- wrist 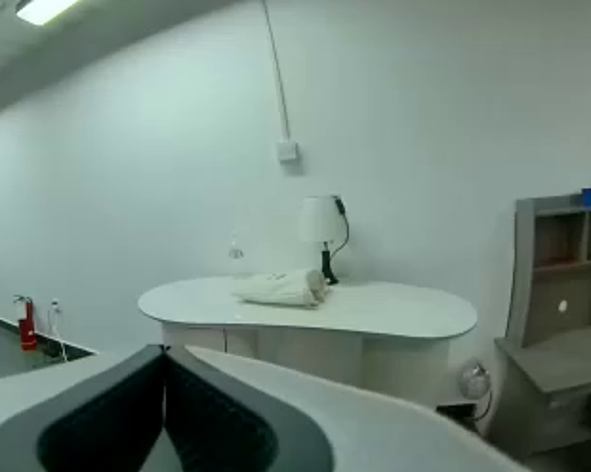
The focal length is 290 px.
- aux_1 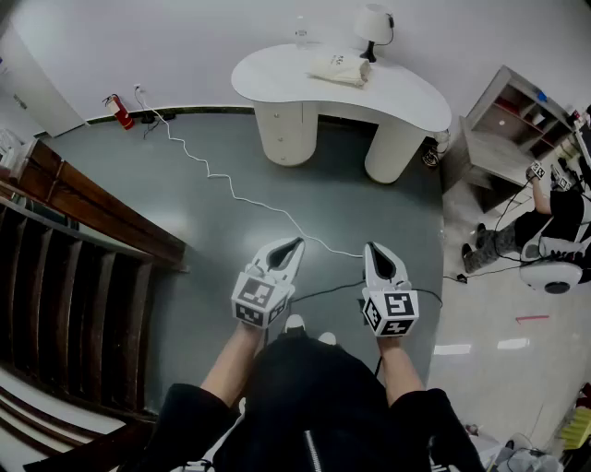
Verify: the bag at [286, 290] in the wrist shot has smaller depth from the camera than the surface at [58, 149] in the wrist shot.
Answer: Yes
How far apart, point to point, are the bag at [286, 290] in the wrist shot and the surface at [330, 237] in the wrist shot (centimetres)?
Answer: 29 cm
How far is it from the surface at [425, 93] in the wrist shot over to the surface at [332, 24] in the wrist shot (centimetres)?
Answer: 54 cm
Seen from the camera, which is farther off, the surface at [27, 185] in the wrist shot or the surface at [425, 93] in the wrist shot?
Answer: The surface at [27, 185] in the wrist shot
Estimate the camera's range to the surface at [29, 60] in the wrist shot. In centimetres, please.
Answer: 142 cm
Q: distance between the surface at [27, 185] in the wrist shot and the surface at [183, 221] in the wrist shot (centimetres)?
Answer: 151 cm
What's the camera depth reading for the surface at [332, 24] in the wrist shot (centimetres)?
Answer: 125 cm
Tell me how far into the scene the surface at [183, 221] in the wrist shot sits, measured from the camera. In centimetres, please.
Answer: 145 cm
